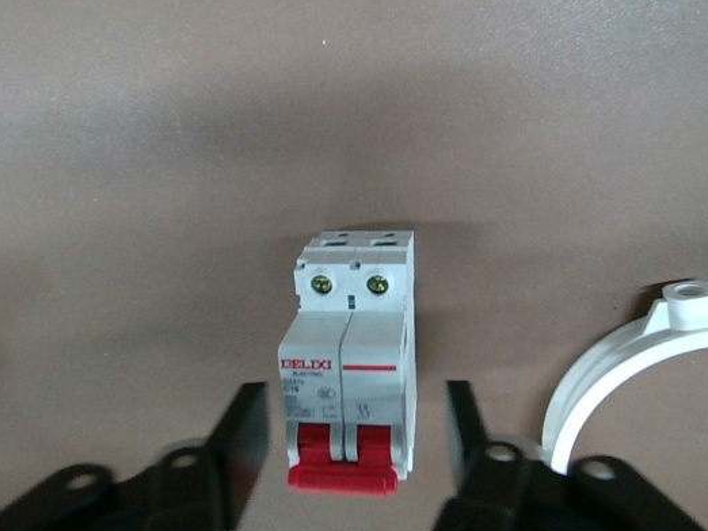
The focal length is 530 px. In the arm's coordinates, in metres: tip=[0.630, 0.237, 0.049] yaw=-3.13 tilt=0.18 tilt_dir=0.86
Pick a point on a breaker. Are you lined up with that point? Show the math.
Breaker: pixel (347, 362)
Going straight down, the gripper lands at: (355, 405)
Offset right in the image ≈ 0.000 m
Offset up in the image ≈ 0.022 m
Image right, in the arm's axes = (cos(yaw), sin(yaw)) = (cos(-3.13), sin(-3.13)) = (-1.000, -0.012)
Image up, in the arm's axes = (-sin(yaw), cos(yaw)) = (0.012, -1.000)
Move = offset right × image right + offset up × image up = 0.000 × (-1.000, -0.012) + 0.022 × (0.012, -1.000) = (0.000, -0.022) m
Goal = tip + move = (0.630, 0.237) + (0.000, -0.022) = (0.630, 0.215) m
Length of the move = √(0.000² + (-0.022)²) = 0.022 m
Lined up (within 0.02 m)? 0.022 ≥ 0.02, so no
